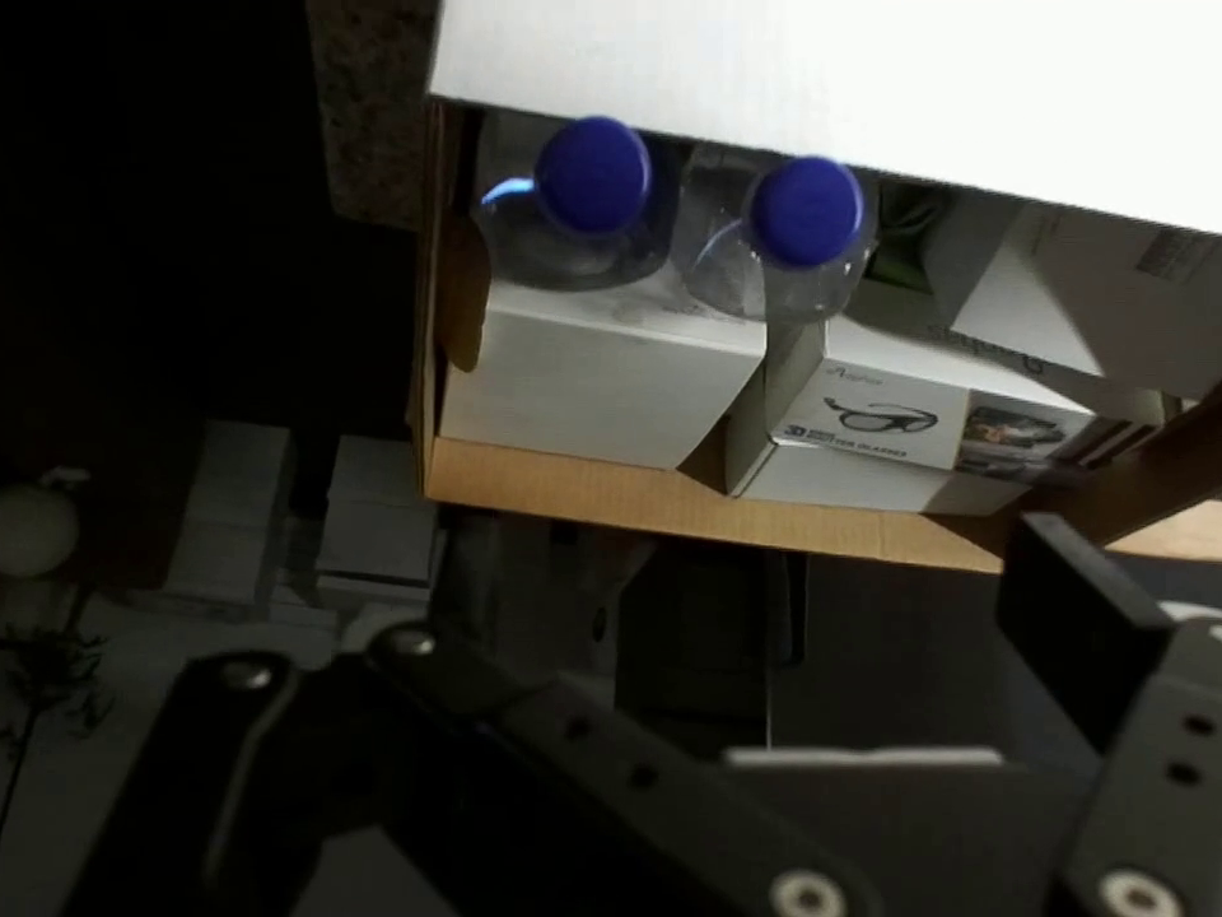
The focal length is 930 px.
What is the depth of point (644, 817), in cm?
8.0
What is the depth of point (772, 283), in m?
0.307
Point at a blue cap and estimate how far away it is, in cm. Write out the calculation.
Position in the image: (595, 170)
Endpoints: (593, 117), (593, 234)
Size in pixels = 234 - 117 = 117 px
Actual size ≈ 3.1 cm
Depth = focal length × actual size / size in pixels = 930 × 3.1 / 117 = 24.6 cm
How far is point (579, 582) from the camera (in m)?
3.257
